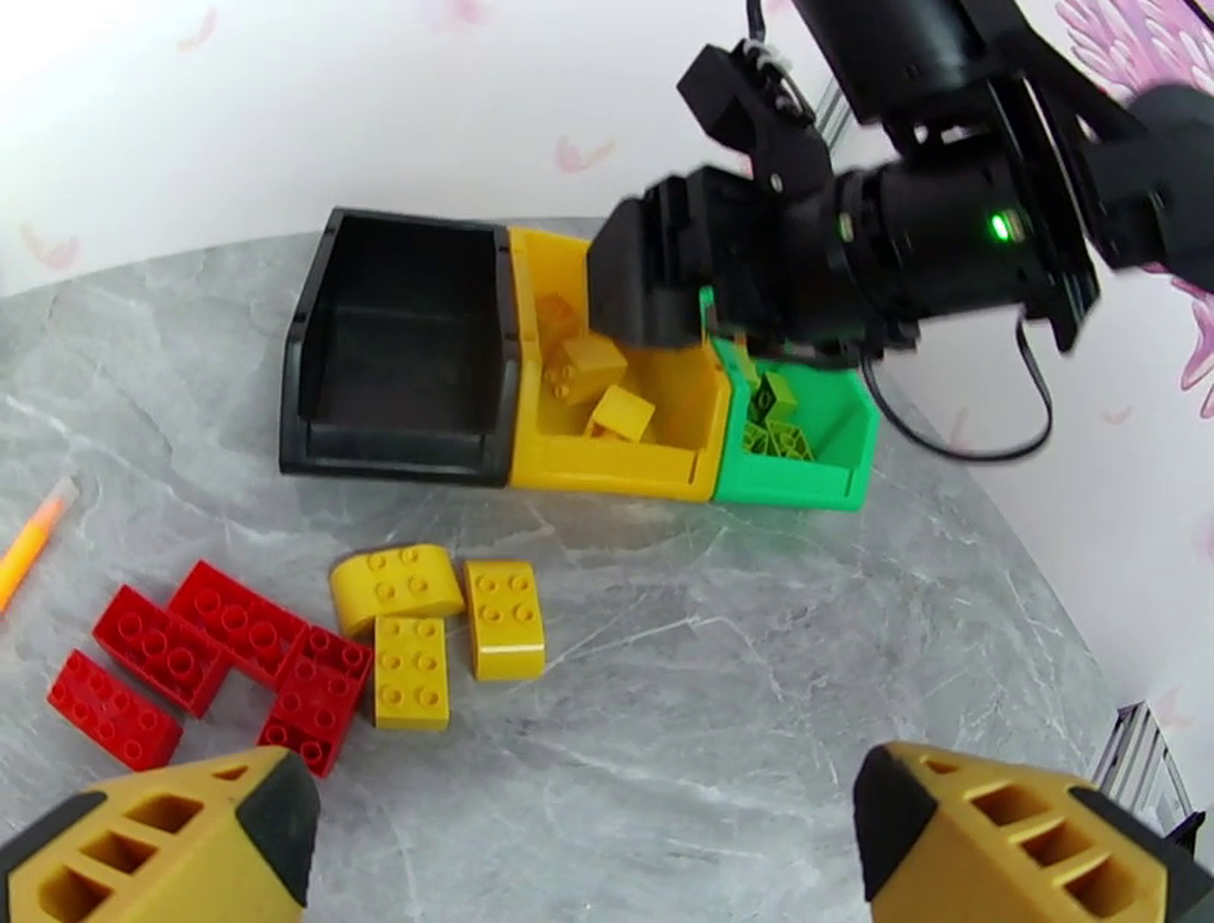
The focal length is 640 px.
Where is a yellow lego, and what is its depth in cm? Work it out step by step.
Pixel: (507, 620)
Edge pixels: (500, 562), (511, 680)
Span in pixels = sqrt((511 - 500)**2 + (680 - 562)**2) = 119 px
Actual span ~ 5.8 cm
Distance = focal length * actual span / span in pixels = 640 * 5.8 / 119 = 31.2 cm
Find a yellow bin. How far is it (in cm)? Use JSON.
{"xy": [673, 463], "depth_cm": 35.8}
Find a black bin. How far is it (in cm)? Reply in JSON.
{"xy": [402, 360], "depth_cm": 40.2}
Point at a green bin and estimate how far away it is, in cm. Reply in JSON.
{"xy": [836, 415], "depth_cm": 42.3}
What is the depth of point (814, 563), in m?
0.399
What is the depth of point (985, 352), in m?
0.565
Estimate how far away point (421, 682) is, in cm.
25.8
